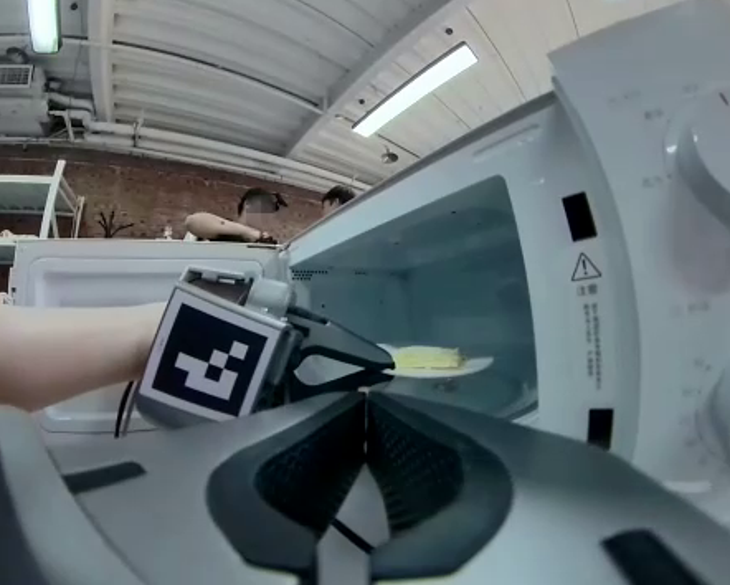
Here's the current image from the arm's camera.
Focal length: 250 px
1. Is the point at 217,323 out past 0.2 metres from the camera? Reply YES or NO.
NO
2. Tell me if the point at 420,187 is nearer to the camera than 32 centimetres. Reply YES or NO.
YES
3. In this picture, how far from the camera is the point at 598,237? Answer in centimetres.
about 7.0 centimetres
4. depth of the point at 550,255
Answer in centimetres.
about 8.4 centimetres
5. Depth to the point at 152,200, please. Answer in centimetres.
about 149.5 centimetres
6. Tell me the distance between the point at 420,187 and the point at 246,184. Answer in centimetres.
about 240.3 centimetres
